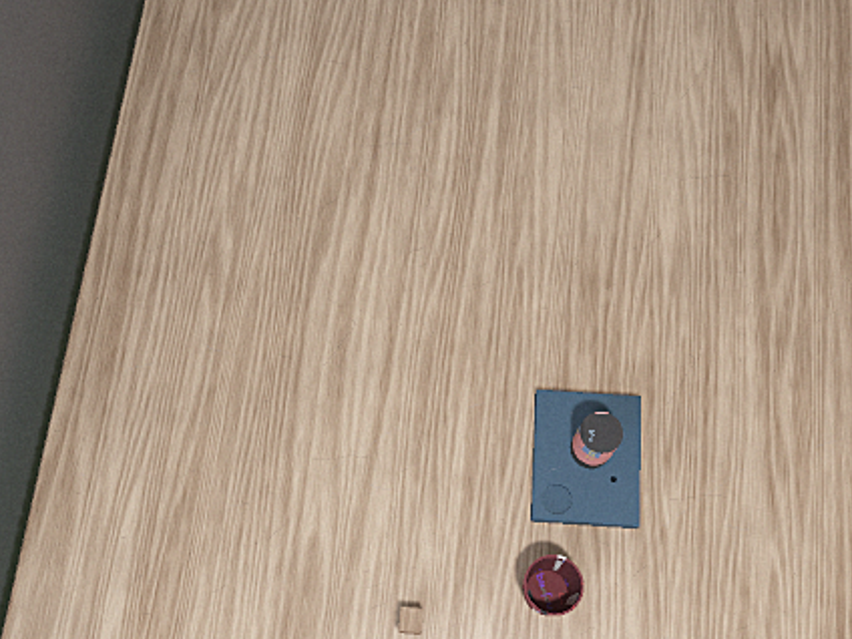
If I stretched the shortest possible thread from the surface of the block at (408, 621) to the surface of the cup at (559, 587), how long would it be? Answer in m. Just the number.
0.081

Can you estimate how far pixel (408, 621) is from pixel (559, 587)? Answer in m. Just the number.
0.129

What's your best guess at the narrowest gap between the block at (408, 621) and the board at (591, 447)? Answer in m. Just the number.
0.117

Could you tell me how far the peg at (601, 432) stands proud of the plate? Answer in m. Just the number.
0.059

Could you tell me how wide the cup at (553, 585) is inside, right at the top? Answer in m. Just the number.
0.043

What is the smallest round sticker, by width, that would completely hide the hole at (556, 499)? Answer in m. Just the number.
0.026

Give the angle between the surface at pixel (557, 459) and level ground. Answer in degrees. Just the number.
0

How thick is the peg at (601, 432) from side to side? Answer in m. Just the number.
0.035

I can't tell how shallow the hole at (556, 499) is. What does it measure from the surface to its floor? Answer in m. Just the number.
0.004

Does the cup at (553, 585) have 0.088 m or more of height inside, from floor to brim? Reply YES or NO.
NO

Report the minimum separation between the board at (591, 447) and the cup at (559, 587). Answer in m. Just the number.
0.038

